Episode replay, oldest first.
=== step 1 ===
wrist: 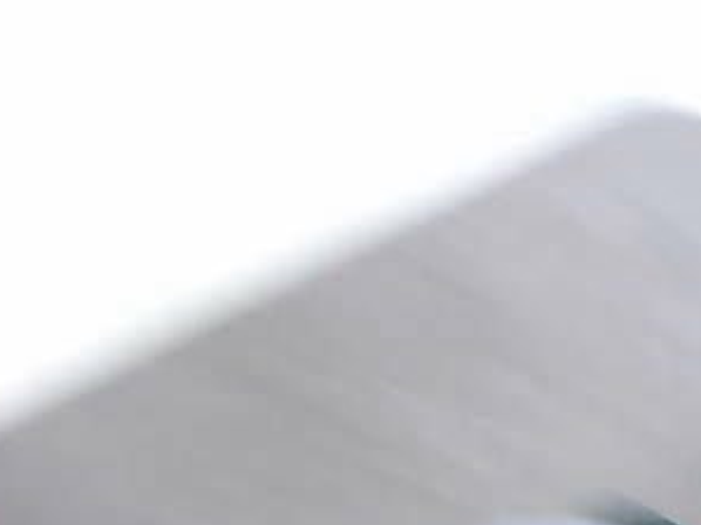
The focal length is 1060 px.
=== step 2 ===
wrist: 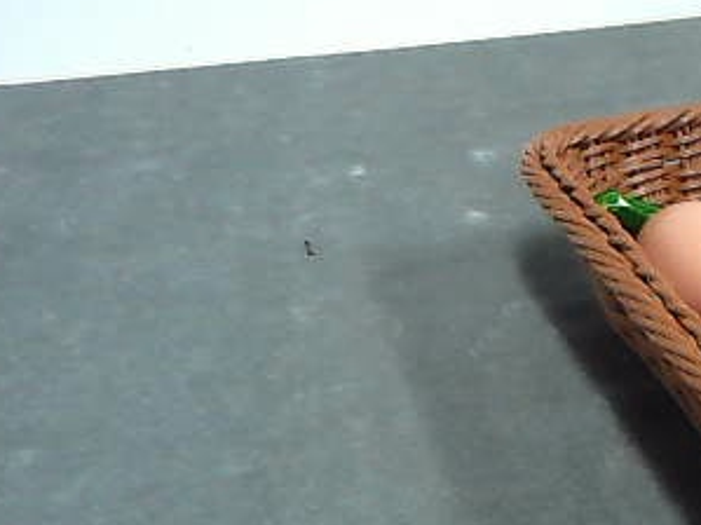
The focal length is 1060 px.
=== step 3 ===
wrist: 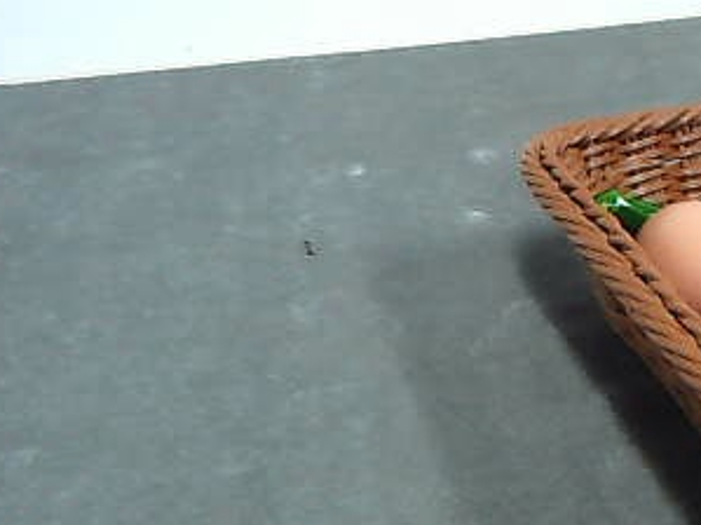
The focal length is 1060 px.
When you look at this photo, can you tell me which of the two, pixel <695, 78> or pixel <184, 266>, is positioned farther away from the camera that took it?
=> pixel <695, 78>
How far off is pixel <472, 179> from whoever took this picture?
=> around 20.7 inches
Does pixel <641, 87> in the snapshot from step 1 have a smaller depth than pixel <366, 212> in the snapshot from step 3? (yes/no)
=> no
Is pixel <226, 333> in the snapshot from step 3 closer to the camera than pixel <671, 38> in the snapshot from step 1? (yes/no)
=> yes
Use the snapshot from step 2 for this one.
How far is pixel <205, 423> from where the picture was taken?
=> around 14.5 inches
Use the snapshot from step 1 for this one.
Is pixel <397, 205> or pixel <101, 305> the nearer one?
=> pixel <101, 305>
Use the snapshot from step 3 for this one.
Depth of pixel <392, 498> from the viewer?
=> around 12.6 inches
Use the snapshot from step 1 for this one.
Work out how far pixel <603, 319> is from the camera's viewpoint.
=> around 31.3 inches
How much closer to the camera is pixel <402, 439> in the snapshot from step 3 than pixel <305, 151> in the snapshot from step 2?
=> 9.2 inches
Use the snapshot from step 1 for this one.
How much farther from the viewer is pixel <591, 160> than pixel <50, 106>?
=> around 11.7 inches
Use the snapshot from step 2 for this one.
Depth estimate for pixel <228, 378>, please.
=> around 15.4 inches
